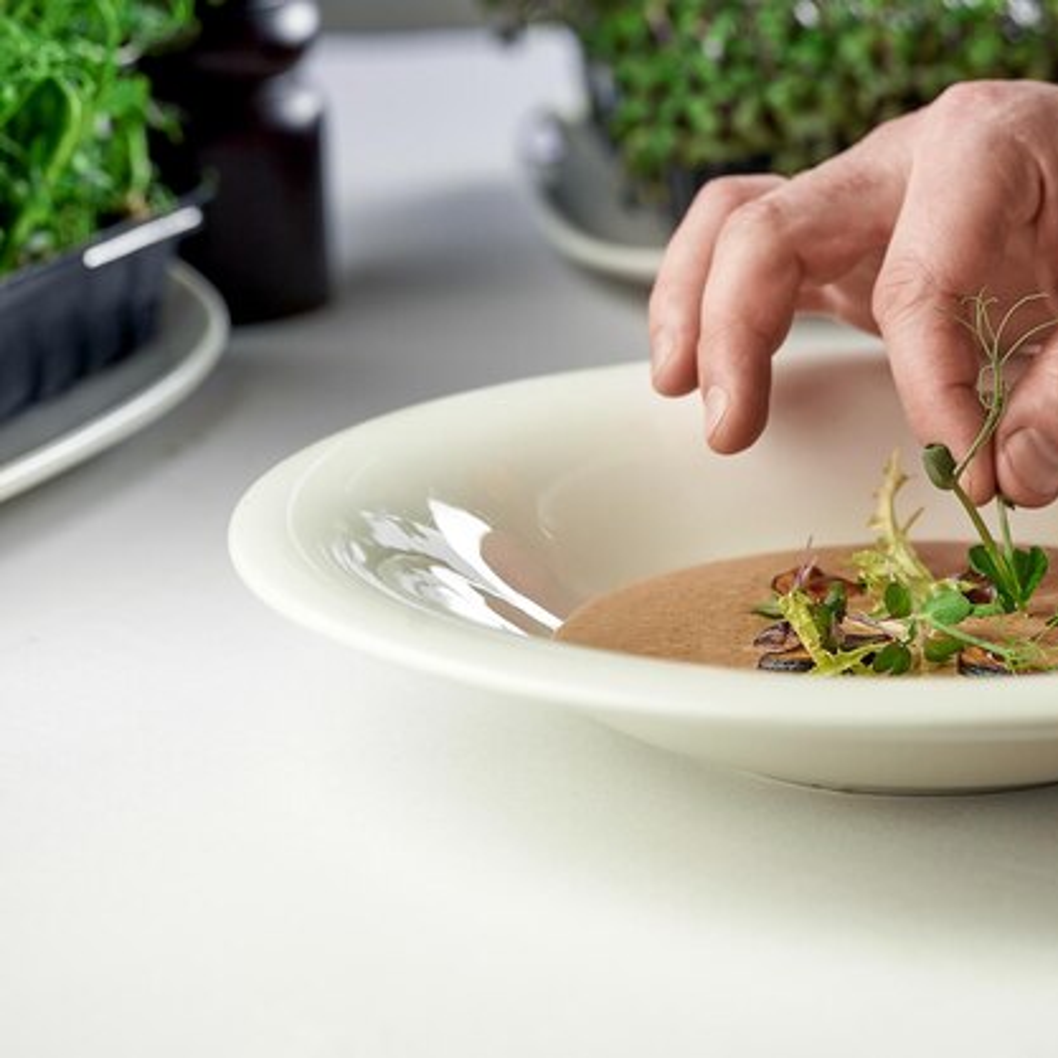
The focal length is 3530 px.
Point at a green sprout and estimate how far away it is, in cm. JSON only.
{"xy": [950, 470], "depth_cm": 71.3}
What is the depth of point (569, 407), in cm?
80.4
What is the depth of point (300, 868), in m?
0.66
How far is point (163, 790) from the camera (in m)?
0.69
